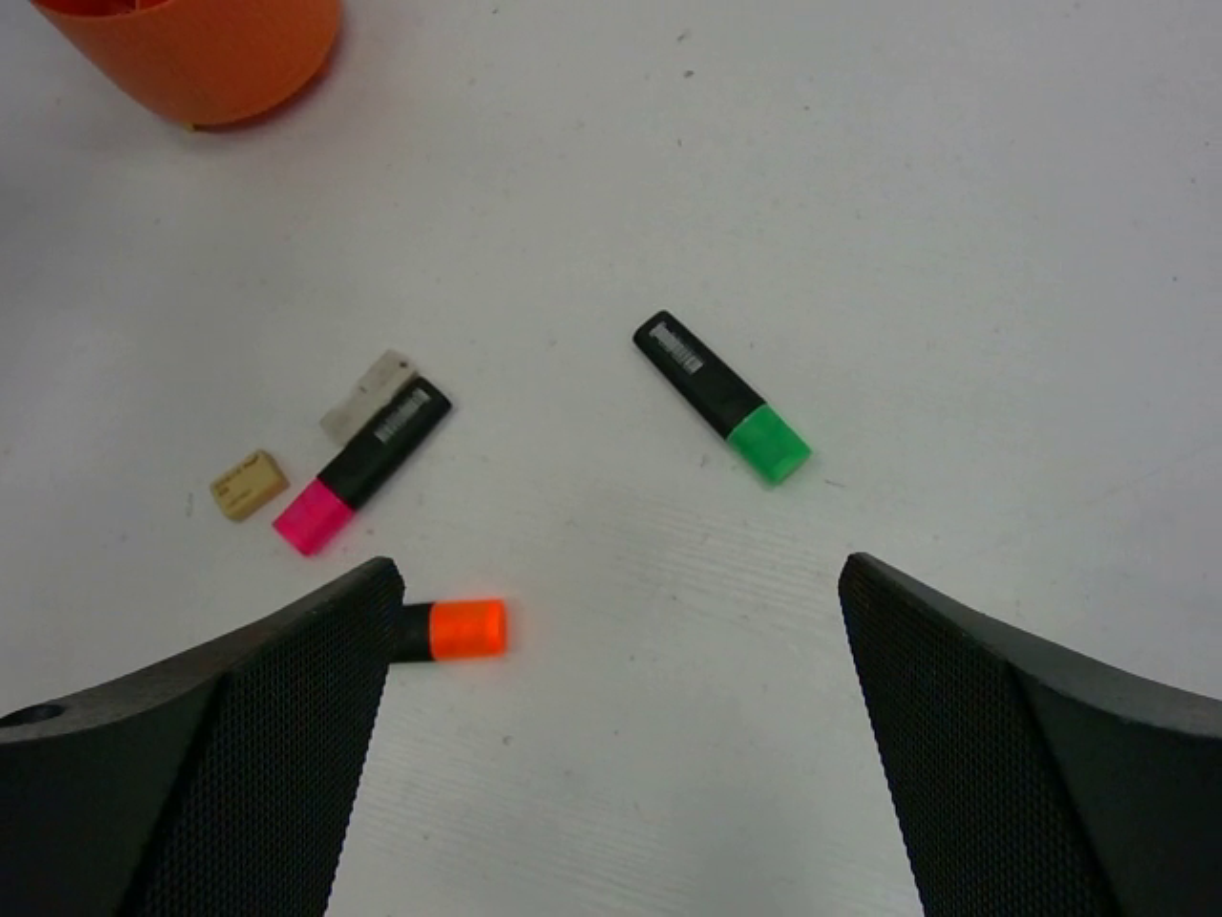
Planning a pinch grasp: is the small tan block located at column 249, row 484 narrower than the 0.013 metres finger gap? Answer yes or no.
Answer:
no
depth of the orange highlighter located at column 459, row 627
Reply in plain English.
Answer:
The orange highlighter located at column 459, row 627 is at a depth of 34.3 centimetres.
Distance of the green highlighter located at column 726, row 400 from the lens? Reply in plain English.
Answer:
The z-distance from the camera to the green highlighter located at column 726, row 400 is 36.0 centimetres.
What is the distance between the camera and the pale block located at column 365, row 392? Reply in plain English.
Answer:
The z-distance from the camera to the pale block located at column 365, row 392 is 38.5 centimetres.
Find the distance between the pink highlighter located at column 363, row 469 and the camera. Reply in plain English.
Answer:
The pink highlighter located at column 363, row 469 appears at a camera distance of 37.0 centimetres.
